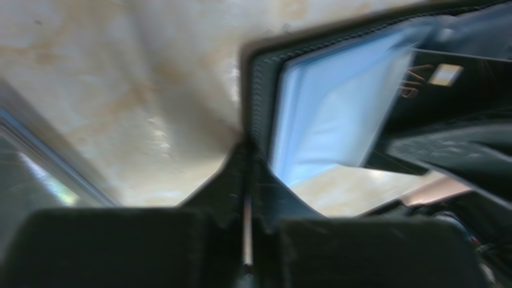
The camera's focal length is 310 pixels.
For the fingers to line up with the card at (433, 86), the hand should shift 8.7 cm to the right.
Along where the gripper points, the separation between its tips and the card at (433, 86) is 2.2 cm.
